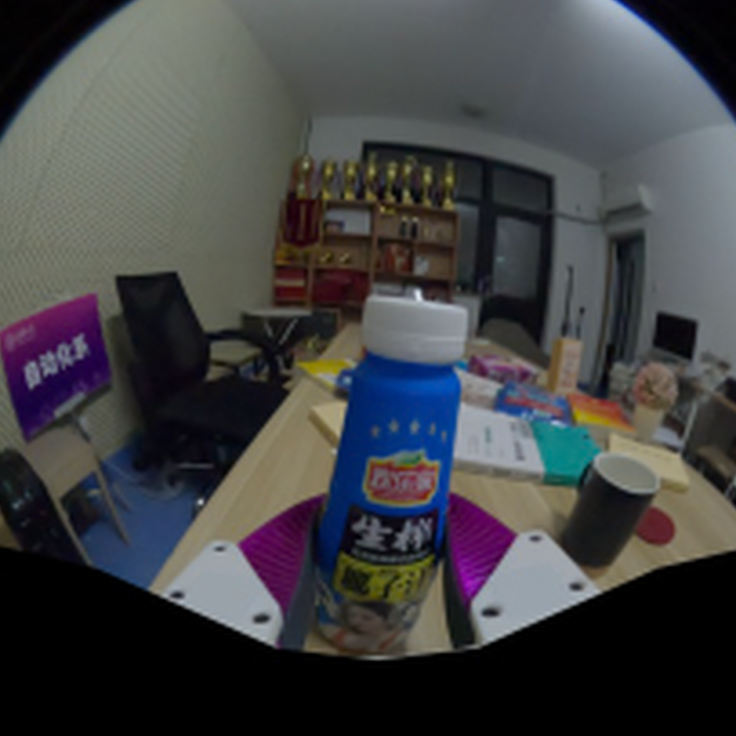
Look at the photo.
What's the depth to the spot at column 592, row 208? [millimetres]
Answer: 2898
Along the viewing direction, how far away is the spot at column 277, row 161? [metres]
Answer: 2.484
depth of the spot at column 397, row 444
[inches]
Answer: 3.8
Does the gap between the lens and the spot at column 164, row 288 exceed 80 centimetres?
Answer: Yes.
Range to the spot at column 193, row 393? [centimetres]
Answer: 124.3
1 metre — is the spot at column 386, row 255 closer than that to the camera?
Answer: No.
